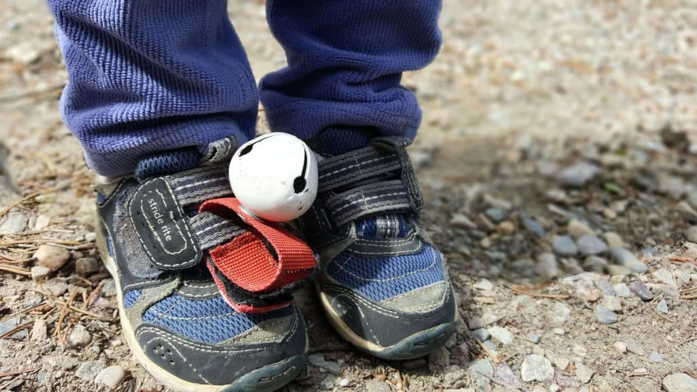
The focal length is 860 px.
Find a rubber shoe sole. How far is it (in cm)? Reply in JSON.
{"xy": [399, 348], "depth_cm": 38.4}
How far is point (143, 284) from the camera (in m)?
0.391
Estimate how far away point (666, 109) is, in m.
0.745
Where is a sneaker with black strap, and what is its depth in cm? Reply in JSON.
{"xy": [377, 248], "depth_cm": 40.6}
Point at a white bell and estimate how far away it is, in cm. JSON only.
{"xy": [274, 176], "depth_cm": 37.6}
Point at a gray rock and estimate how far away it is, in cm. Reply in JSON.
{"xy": [578, 174], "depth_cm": 62.8}
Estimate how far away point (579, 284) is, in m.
0.468
